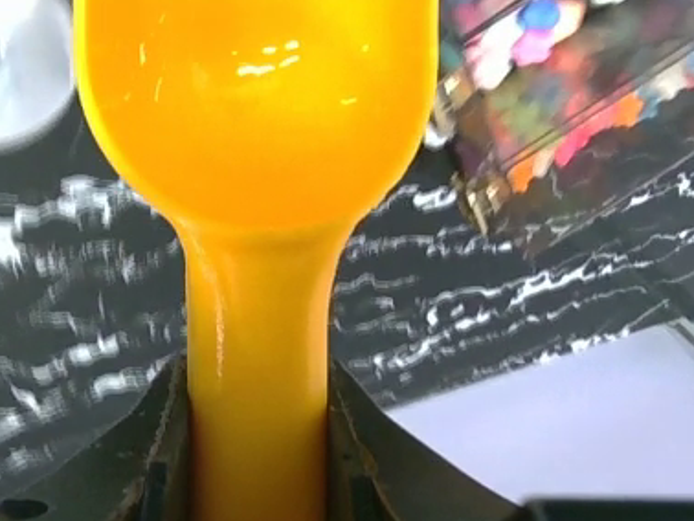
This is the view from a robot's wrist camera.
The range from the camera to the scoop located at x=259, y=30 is 3.9 inches.
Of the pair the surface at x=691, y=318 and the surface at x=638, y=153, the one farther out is the surface at x=691, y=318.
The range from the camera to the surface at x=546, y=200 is 19.6 inches.
